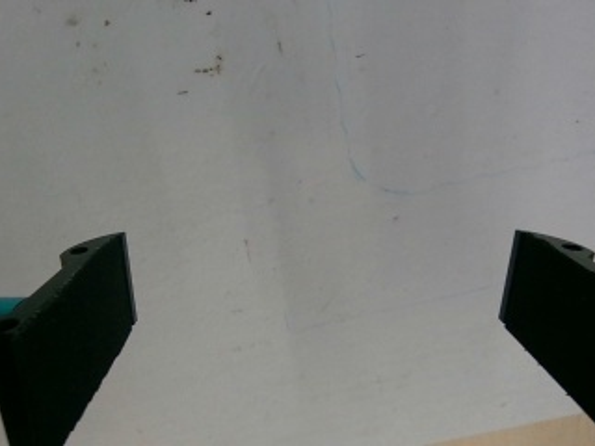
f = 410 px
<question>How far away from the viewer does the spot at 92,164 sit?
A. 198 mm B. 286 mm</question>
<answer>A</answer>
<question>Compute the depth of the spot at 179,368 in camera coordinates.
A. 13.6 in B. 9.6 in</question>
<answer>B</answer>
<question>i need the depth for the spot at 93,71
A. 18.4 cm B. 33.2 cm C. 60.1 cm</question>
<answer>A</answer>
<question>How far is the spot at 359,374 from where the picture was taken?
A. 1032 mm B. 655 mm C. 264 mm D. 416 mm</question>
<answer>C</answer>
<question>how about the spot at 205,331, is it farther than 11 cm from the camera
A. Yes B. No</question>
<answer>A</answer>
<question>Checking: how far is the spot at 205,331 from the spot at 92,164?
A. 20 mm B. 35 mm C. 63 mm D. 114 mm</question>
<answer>D</answer>
